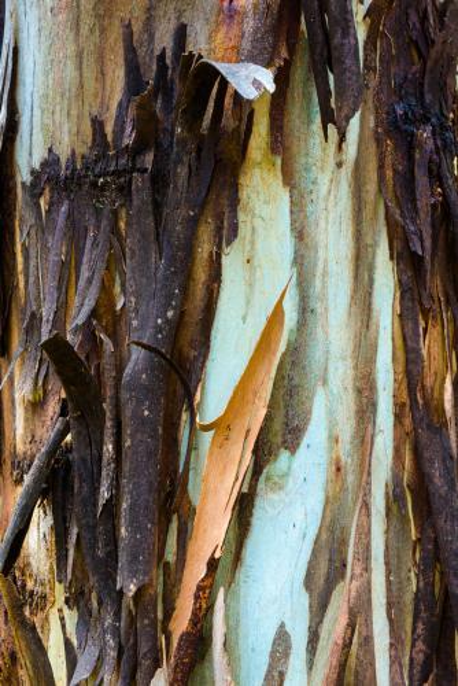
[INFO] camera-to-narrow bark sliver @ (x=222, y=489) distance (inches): 42.0
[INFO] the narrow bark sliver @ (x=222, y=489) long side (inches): 12.6
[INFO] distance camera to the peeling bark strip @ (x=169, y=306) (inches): 42.2
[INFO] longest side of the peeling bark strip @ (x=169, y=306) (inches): 16.5
